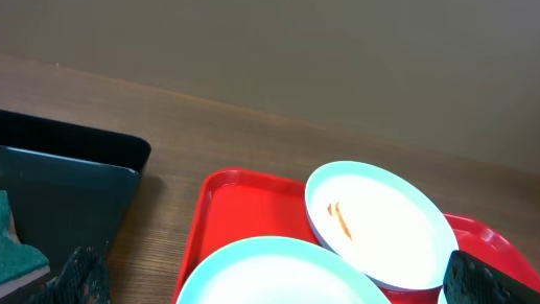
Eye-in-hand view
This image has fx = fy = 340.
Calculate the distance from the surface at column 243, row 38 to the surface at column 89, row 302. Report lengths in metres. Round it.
0.51 m

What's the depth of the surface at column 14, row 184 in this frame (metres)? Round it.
0.32 m

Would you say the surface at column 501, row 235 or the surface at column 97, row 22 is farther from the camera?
the surface at column 97, row 22

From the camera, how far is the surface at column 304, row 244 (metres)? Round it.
0.32 m

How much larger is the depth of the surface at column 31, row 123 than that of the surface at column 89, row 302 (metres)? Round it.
0.26 m

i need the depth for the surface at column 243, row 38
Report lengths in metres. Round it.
0.55 m

